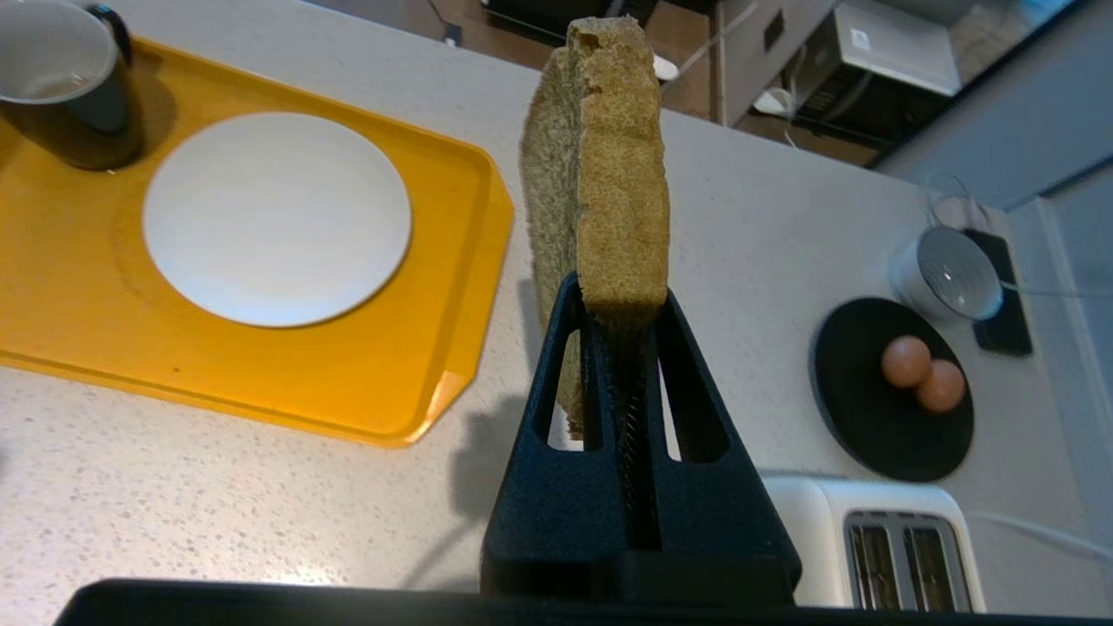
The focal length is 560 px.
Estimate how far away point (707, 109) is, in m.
1.984
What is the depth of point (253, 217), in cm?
46.3
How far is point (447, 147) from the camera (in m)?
0.543
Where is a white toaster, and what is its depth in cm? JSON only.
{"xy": [879, 533], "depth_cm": 36.2}
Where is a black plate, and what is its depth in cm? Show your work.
Pixel: (909, 442)
Edge pixels: (834, 310), (949, 472)
Size in pixels = √((949 − 834)² + (472 − 310)²) = 199 px
Physical size ≈ 20.5 cm
Distance from the camera = focal length × physical size / size in pixels = 560 × 20.5 / 199 = 57.7 cm
